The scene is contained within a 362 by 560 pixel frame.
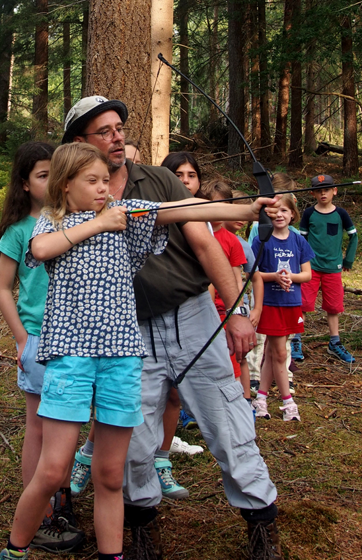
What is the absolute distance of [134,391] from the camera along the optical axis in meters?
2.27

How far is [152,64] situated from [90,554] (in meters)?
4.13

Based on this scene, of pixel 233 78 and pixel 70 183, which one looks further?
pixel 233 78

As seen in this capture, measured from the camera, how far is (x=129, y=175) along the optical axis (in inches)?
107

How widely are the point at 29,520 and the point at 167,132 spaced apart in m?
3.85

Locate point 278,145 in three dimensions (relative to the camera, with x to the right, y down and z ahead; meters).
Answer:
(2.81, -3.88, 17.01)

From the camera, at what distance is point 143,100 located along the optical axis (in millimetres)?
4494

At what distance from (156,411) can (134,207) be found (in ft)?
3.16

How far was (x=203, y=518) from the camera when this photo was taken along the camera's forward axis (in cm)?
307

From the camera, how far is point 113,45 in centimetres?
436

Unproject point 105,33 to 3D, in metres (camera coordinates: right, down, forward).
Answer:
(-0.56, -1.84, 4.35)

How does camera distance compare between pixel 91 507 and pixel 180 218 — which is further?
pixel 91 507

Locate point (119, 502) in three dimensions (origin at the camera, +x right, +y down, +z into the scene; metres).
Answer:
(-0.24, 0.87, 2.32)

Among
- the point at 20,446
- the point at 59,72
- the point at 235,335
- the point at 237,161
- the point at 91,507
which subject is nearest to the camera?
the point at 235,335

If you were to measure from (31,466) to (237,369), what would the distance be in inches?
71.0

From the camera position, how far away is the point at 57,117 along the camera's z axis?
1666 inches

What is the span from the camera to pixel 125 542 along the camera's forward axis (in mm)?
2848

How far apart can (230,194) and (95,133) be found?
5.04ft

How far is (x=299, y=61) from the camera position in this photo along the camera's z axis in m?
13.8

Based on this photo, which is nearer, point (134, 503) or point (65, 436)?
point (65, 436)

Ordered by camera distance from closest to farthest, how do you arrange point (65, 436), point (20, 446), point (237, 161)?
1. point (65, 436)
2. point (20, 446)
3. point (237, 161)

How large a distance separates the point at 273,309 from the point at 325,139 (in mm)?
23211

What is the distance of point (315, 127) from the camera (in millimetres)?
28482
